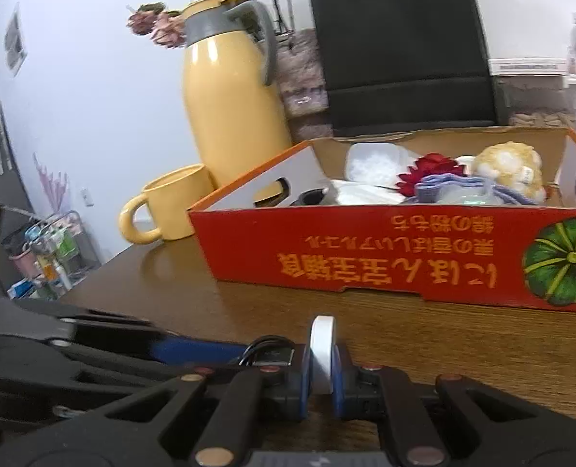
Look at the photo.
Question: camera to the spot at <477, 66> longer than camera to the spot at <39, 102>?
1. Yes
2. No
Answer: 2. No

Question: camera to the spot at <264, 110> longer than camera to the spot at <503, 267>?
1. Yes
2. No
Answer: 1. Yes

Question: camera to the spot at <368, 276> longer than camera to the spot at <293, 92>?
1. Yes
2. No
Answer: 2. No

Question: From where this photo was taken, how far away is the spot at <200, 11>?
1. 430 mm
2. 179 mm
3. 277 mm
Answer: 1. 430 mm

